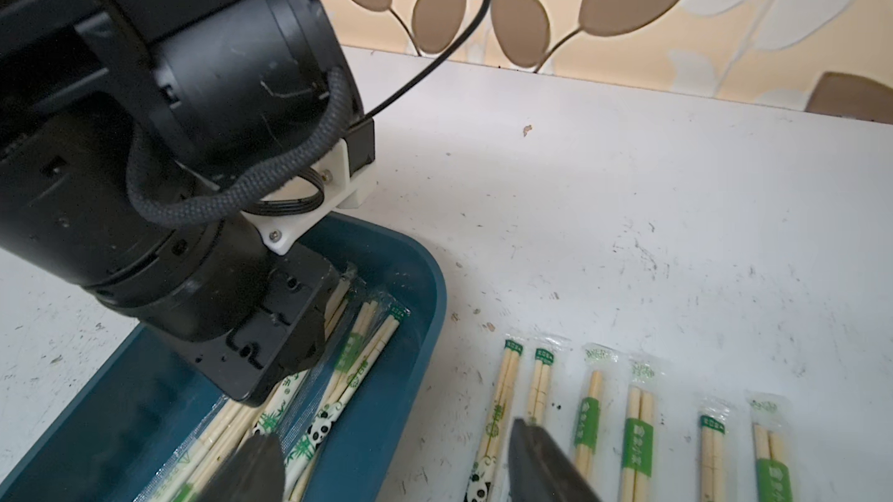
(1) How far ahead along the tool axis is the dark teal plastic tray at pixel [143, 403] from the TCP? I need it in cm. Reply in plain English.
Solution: Moving straight along its axis, the tool tip reaches the level of the dark teal plastic tray after 12.1 cm.
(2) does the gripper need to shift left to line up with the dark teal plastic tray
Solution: yep
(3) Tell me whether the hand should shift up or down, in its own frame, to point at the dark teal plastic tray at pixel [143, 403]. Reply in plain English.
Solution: To aim directly at the dark teal plastic tray at pixel [143, 403], the end effector must shift, in its own frame, down.
